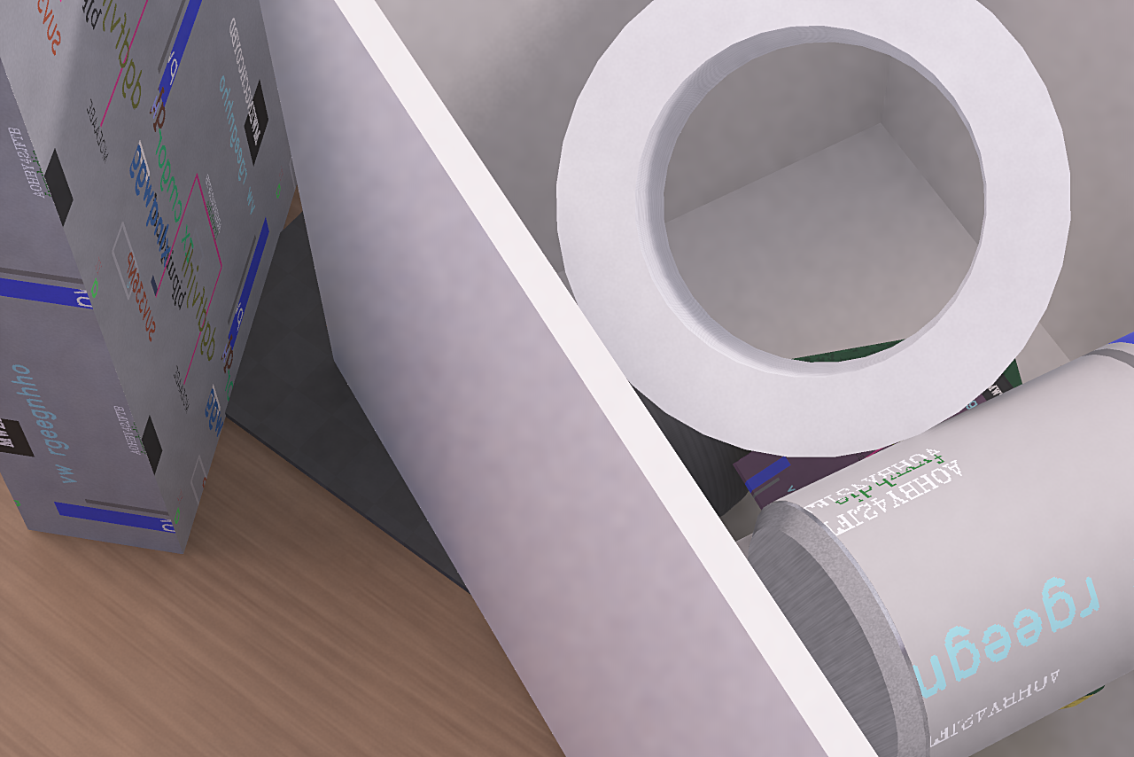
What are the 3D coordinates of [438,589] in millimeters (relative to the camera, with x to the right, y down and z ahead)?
(-37, 61, 638)

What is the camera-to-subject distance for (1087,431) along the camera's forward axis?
1.519 feet

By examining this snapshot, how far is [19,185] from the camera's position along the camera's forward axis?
19.46 inches

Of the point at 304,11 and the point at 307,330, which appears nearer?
the point at 304,11

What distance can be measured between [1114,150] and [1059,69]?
0.090 feet

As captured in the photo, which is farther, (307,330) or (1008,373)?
(307,330)

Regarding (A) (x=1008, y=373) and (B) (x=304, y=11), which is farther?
(A) (x=1008, y=373)

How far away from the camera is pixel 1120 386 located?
47.2 cm

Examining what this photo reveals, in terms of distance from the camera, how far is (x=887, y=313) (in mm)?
678

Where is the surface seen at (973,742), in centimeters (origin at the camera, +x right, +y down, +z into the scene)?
(8.3, 7.5, 45.6)

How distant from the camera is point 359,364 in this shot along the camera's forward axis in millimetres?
637

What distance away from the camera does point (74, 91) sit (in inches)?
19.71

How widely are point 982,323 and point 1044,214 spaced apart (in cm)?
2.6

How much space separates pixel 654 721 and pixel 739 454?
0.439 ft

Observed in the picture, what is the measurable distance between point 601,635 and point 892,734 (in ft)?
0.251

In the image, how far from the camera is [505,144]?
62.1 centimetres

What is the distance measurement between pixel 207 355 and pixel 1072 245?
0.250 metres

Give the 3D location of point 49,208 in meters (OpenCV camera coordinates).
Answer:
(-0.117, -0.038, 0.500)

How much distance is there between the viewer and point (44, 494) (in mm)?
628

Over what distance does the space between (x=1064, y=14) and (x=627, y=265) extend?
0.167m

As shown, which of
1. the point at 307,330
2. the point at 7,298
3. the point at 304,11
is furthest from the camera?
the point at 307,330

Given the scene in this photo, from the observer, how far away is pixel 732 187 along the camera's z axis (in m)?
0.701

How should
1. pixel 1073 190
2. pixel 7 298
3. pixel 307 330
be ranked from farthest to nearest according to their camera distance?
pixel 307 330, pixel 1073 190, pixel 7 298
